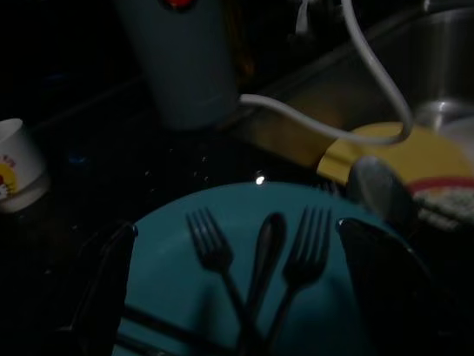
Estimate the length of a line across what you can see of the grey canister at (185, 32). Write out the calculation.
True span: about 10.7 cm
Opposite edges: (132, 44), (225, 24)
Apparent span = sqrt((225 - 132)^2 + (44 - 24)^2) = 95 px
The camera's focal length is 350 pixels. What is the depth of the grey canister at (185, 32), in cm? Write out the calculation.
Depth = focal length * true span / apparent span = 350 * 10.7 / 95 = 39.4 cm
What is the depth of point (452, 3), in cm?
60.2
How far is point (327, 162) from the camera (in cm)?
59.3
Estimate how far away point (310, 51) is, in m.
0.559
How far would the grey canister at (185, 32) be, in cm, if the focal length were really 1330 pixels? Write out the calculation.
Depth = focal length * true span / apparent span = 1330 * 10.7 / 95 = 149.8 cm
